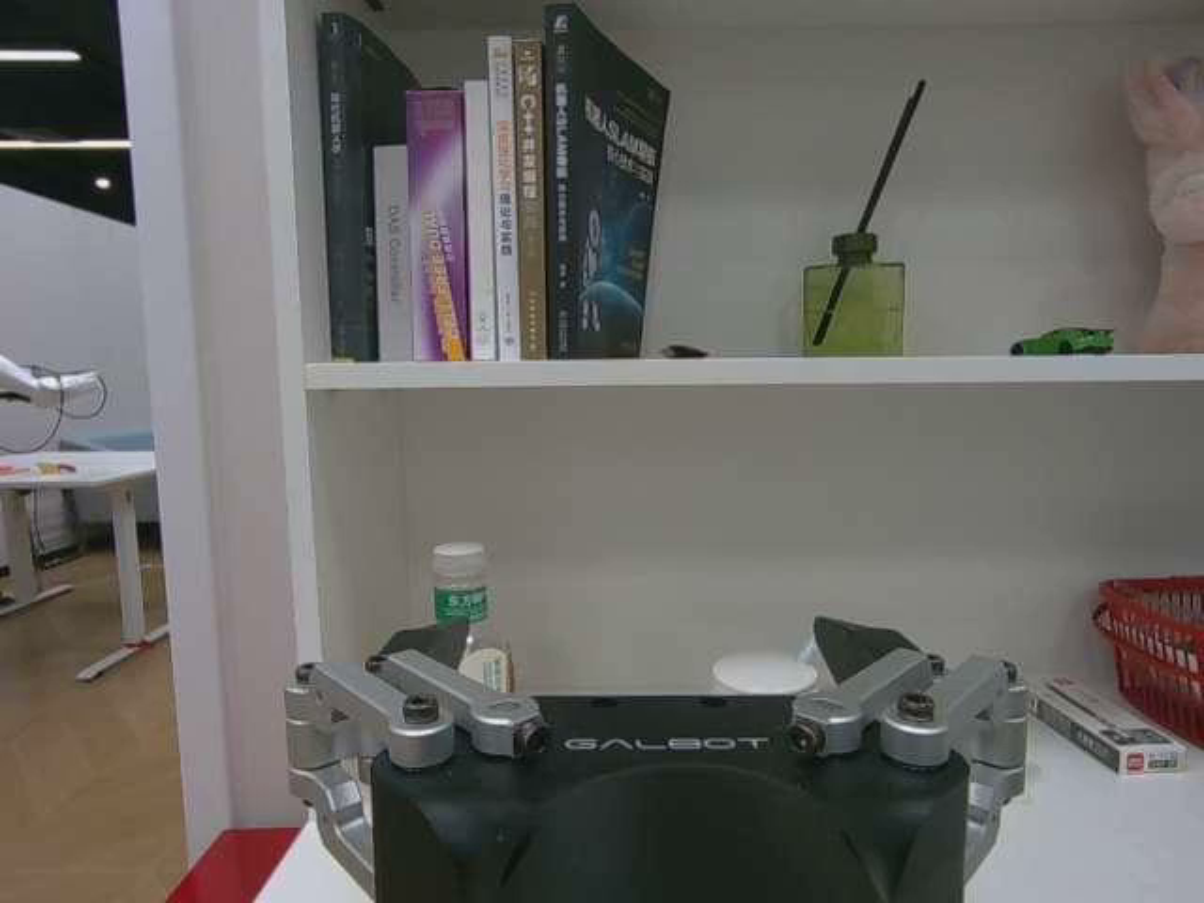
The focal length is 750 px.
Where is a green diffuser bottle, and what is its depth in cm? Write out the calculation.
Location: (868, 315)
Edges: (803, 292), (903, 295)
Apparent size = √((903 − 803)² + (295 − 292)²) = 100 px
True size ≈ 8.9 cm
Depth = focal length × true size ÷ apparent size = 750 × 8.9 ÷ 100 = 66.8 cm
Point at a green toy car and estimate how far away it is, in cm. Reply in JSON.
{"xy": [1063, 339], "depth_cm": 59.1}
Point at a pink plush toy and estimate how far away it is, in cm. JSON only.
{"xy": [1163, 93], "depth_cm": 65.0}
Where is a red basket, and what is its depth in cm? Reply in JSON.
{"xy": [1152, 619], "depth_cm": 68.0}
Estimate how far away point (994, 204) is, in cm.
73.9
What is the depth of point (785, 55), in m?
0.717
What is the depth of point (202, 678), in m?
0.803
